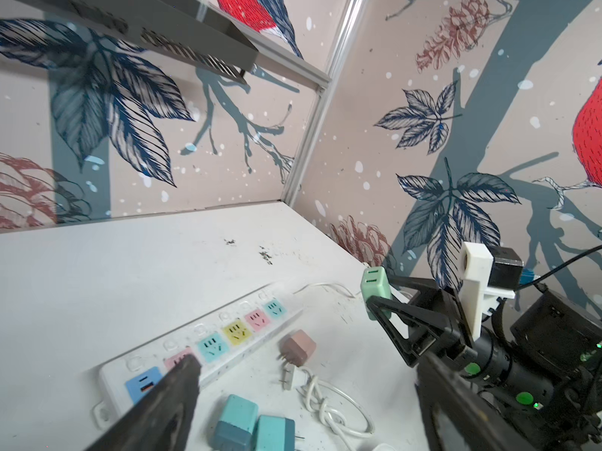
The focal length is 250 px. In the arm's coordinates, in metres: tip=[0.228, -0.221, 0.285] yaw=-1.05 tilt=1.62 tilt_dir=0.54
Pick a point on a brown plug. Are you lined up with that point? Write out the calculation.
Brown plug: pixel (301, 347)
Spot straight below the gripper: below the picture
Offset right in the picture ≈ 0.083 m
Offset up in the picture ≈ 0.234 m
Picture right, in the arm's axes = (cos(yaw), sin(yaw)) = (cos(-1.05), sin(-1.05)) = (0.498, -0.867)
Picture up, in the arm's axes = (-sin(yaw), cos(yaw)) = (0.867, 0.498)
Move = offset right × picture right + offset up × picture up = 0.083 × (0.498, -0.867) + 0.234 × (0.867, 0.498) = (0.244, 0.045) m
Goal = tip + move = (0.228, -0.221) + (0.244, 0.045) = (0.472, -0.176) m
Distance to move = √(0.244² + 0.045²) = 0.248 m
Lined up (within 0.02 m)? 0.248 ≥ 0.02, so no
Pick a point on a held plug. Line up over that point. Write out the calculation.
Held plug: pixel (375, 288)
Spot straight below the gripper: below the picture
Offset right in the picture ≈ 0.108 m
Offset up in the picture ≈ 0.165 m
Picture right, in the arm's axes = (cos(yaw), sin(yaw)) = (cos(-1.05), sin(-1.05)) = (0.498, -0.867)
Picture up, in the arm's axes = (-sin(yaw), cos(yaw)) = (0.867, 0.498)
Move = offset right × picture right + offset up × picture up = 0.108 × (0.498, -0.867) + 0.165 × (0.867, 0.498) = (0.197, -0.011) m
Goal = tip + move = (0.228, -0.221) + (0.197, -0.011) = (0.425, -0.232) m
Distance to move = √(0.197² + (-0.011)²) = 0.197 m
Lined up already (within 0.02 m)? 0.197 ≥ 0.02, so no
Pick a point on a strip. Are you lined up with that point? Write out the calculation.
Strip: pixel (221, 343)
Spot straight below the gripper: below the picture
Offset right in the picture ≈ -0.038 m
Offset up in the picture ≈ 0.201 m
Picture right, in the arm's axes = (cos(yaw), sin(yaw)) = (cos(-1.05), sin(-1.05)) = (0.498, -0.867)
Picture up, in the arm's axes = (-sin(yaw), cos(yaw)) = (0.867, 0.498)
Move = offset right × picture right + offset up × picture up = -0.038 × (0.498, -0.867) + 0.201 × (0.867, 0.498) = (0.155, 0.133) m
Goal = tip + move = (0.228, -0.221) + (0.155, 0.133) = (0.383, -0.088) m
Distance to move = √(0.155² + 0.133²) = 0.204 m
Lined up (within 0.02 m)? 0.204 ≥ 0.02, so no
